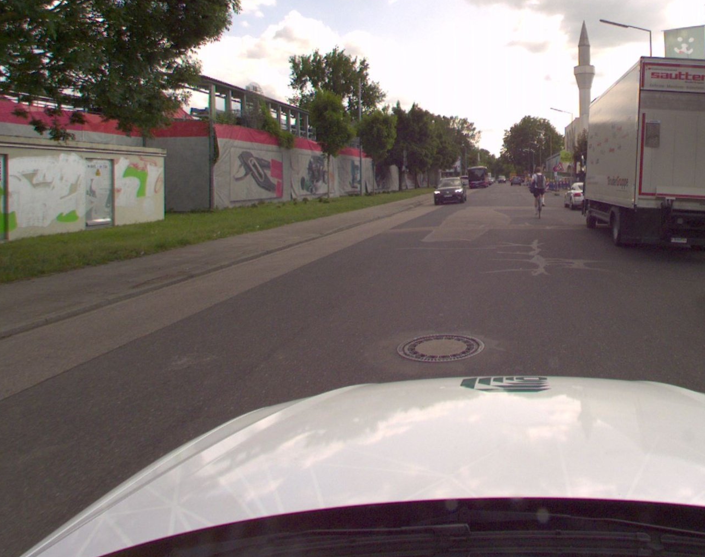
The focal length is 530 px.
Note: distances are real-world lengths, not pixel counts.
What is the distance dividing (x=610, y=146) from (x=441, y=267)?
5322 mm

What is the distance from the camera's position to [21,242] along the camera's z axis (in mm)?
16718

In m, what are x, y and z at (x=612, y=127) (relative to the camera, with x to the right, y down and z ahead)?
(5.67, -3.17, 10.41)

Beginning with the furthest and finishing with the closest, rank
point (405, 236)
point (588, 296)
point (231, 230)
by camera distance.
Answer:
point (231, 230) → point (405, 236) → point (588, 296)

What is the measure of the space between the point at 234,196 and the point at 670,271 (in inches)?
901

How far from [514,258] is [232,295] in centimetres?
467

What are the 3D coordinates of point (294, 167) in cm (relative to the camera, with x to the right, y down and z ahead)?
(-336, -686, 3451)

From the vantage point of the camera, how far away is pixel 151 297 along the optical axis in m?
9.21

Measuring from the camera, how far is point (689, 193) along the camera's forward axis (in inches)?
324

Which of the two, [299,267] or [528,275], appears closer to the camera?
[528,275]

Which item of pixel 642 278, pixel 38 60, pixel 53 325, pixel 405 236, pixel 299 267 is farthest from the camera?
pixel 405 236

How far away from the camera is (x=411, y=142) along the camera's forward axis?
170 ft

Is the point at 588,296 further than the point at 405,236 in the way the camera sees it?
No

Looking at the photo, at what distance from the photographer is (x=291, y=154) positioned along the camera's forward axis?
33867 millimetres

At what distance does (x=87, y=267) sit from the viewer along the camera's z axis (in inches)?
467

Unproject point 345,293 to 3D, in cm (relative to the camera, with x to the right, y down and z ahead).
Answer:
(-3, 18, 749)

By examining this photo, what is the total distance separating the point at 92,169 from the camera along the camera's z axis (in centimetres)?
1950

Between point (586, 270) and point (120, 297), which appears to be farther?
point (120, 297)

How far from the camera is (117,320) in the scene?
295 inches

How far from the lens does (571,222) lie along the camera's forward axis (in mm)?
16397

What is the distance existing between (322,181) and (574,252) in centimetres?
3032

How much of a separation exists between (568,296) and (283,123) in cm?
3186

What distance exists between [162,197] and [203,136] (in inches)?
166
